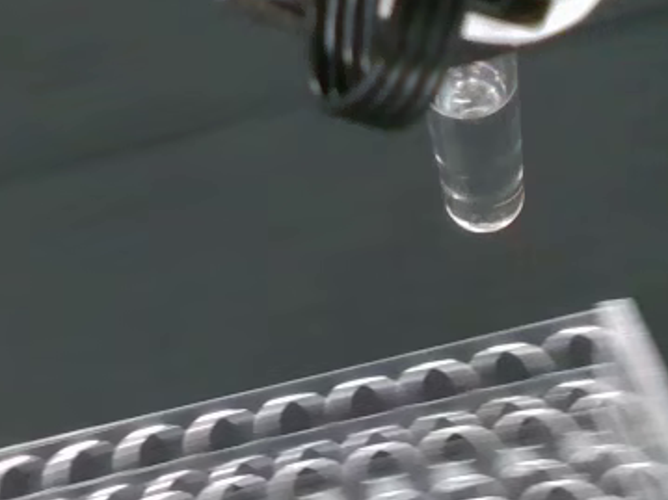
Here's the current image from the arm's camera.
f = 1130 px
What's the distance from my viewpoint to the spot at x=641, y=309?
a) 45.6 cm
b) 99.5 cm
a)

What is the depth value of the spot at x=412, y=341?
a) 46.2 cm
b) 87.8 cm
a)

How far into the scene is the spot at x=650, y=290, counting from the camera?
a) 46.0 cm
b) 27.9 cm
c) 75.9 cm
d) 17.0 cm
a)

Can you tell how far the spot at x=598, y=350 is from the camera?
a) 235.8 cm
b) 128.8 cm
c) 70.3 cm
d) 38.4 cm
d)

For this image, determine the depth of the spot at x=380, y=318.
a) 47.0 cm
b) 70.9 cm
a)

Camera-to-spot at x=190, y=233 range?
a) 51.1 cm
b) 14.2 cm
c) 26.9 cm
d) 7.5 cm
a)

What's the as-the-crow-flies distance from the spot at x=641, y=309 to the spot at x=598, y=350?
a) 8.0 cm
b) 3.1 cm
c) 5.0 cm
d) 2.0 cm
a)

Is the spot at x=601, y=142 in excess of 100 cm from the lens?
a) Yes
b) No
b)

